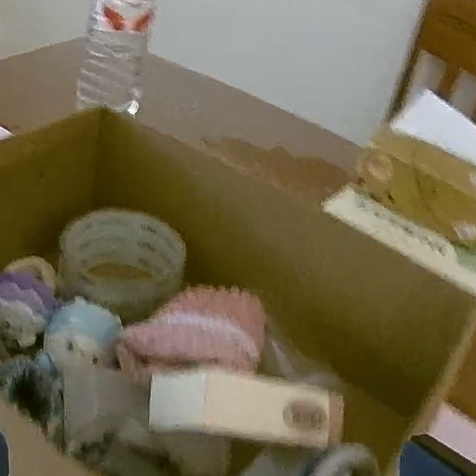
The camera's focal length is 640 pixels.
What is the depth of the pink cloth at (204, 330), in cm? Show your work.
True span ≈ 7.6 cm
Edges: (122, 334), (264, 328)
Span in the image = sqrt((264 - 122)^2 + (334 - 328)^2) = 142 px
Distance = focal length * true span / span in the image = 640 * 7.6 / 142 = 34.3 cm
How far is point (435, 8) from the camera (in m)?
1.130
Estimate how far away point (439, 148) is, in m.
0.543
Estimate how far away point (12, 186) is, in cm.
39.4
